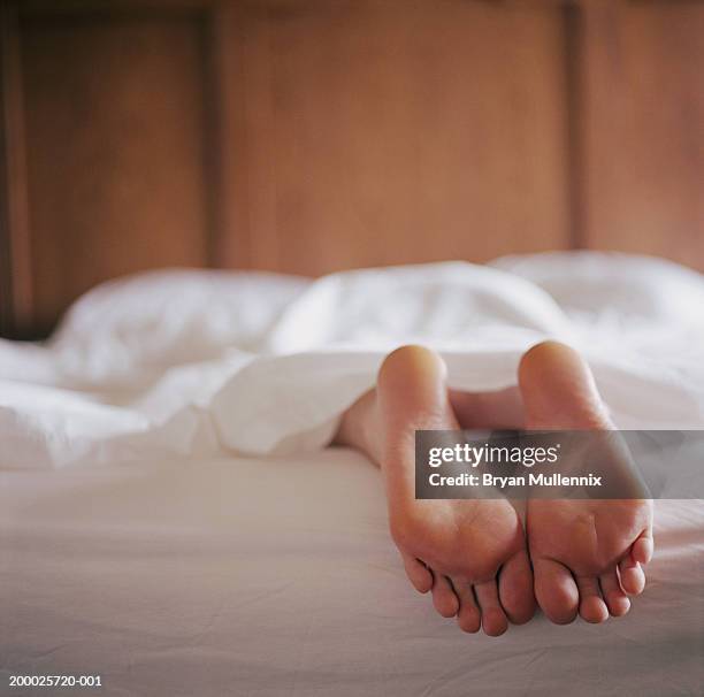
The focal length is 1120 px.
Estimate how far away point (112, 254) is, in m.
3.317
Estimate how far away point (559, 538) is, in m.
1.156
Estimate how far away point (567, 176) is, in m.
3.285
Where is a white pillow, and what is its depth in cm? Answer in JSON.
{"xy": [167, 322], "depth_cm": 243.9}
